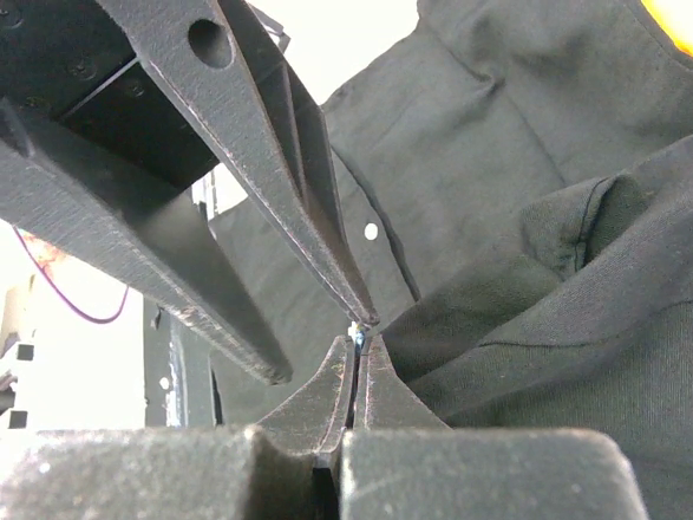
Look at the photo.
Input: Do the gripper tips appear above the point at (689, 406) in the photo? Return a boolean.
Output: True.
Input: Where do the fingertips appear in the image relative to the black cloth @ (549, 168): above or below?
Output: Below.
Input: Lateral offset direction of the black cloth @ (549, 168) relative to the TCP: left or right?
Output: Right.
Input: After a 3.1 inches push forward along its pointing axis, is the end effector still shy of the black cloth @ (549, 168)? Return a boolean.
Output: True
